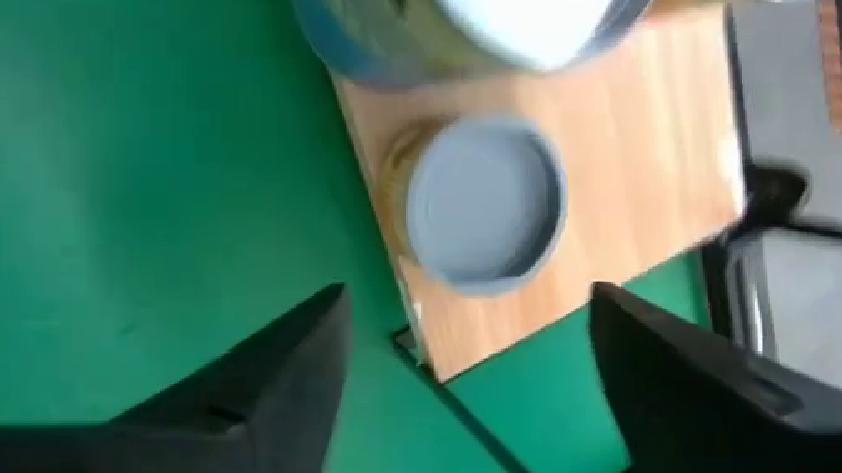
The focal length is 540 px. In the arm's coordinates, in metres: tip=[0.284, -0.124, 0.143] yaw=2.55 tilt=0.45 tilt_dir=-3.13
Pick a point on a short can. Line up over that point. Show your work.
Short can: at (483, 221)
Going straight down, the gripper lands at: (336, 230)
Offset right in the picture ≈ 0.040 m
Offset up in the picture ≈ 0.010 m
Picture right, in the arm's axes = (cos(yaw), sin(yaw)) = (cos(2.55), sin(2.55)) = (-0.830, 0.558)
Picture up, in the arm's axes = (-sin(yaw), cos(yaw)) = (-0.558, -0.830)
Move = offset right × picture right + offset up × picture up = 0.040 × (-0.830, 0.558) + 0.010 × (-0.558, -0.830) = (-0.039, 0.014) m
Target = tip + move = (0.284, -0.124) + (-0.039, 0.014) = (0.245, -0.110) m
Length of the move = √((-0.039)² + 0.014²) = 0.041 m
Already lined up (within 0.02 m)? 0.041 ≥ 0.02, so no
